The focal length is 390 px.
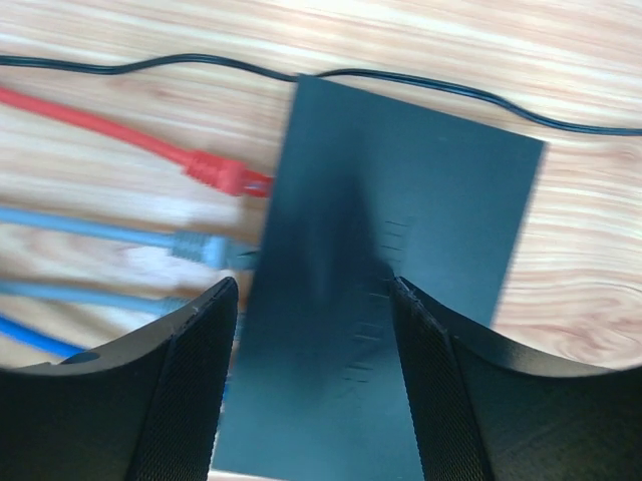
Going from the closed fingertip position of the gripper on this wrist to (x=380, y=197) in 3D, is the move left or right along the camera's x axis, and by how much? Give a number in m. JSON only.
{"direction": "right", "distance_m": 0.025}

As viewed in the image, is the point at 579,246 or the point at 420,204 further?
the point at 579,246

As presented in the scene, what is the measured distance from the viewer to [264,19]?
0.507 feet

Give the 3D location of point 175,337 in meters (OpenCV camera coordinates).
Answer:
(-0.033, 0.023, 0.089)

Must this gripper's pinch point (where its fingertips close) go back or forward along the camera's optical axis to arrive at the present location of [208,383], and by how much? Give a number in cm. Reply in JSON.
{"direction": "back", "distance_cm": 3.9}

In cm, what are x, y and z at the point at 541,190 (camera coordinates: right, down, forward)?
(10.2, -2.2, 17.5)

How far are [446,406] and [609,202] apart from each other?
5.89 inches

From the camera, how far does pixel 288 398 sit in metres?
0.152

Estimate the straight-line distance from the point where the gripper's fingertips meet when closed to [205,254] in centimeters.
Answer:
4.4

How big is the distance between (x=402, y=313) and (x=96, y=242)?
0.127 m

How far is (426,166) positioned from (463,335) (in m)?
0.072

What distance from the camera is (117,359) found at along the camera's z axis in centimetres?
7.5

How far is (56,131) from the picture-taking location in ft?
0.505

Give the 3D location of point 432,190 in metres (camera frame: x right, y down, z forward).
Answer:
(0.043, -0.018, 0.144)

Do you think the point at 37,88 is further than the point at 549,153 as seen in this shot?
No

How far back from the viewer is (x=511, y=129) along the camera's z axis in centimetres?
17.0

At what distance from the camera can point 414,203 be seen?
14.4 cm

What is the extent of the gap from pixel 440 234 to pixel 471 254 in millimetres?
15

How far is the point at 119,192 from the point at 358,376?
0.402 ft

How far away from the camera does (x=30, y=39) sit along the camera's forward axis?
0.148 metres

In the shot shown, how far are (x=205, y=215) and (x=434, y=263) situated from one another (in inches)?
3.76

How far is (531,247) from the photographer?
0.179 metres

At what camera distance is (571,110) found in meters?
0.171

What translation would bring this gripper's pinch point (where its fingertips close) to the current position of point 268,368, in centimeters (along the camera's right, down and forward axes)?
(-1.8, 3.0, 0.1)

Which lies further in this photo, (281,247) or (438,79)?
(438,79)
